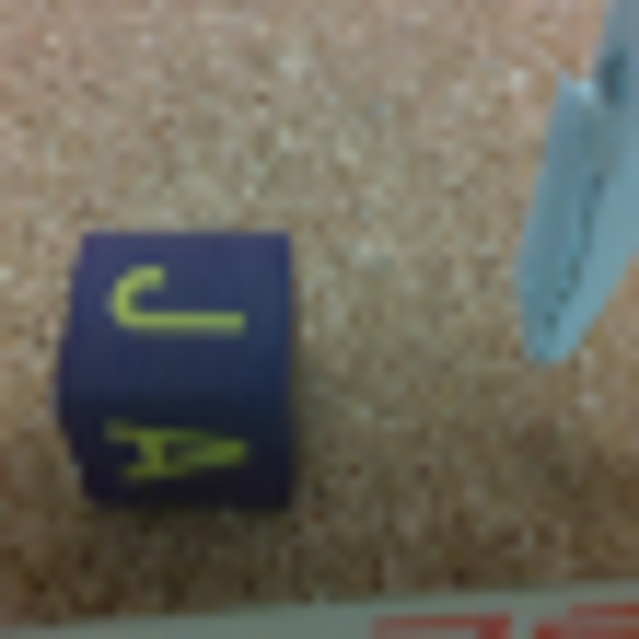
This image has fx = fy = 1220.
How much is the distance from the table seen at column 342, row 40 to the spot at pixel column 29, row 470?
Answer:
12.3 cm.
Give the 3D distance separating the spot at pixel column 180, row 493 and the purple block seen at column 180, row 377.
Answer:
3.3 cm.
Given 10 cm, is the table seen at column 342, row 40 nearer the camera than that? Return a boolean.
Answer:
False
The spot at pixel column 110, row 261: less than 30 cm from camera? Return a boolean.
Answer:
True
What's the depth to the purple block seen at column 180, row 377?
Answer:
17.4 cm.
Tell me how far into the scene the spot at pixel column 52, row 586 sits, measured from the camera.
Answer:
19.9 cm.
